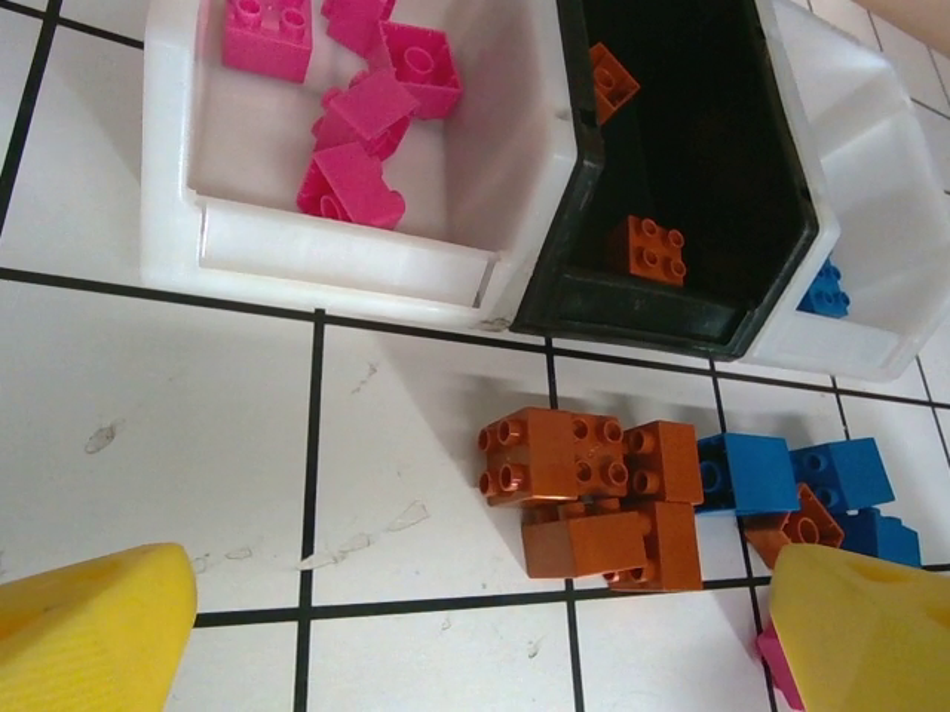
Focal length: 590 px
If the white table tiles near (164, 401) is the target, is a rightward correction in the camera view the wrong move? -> yes
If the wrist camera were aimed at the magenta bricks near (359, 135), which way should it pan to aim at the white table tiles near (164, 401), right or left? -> left
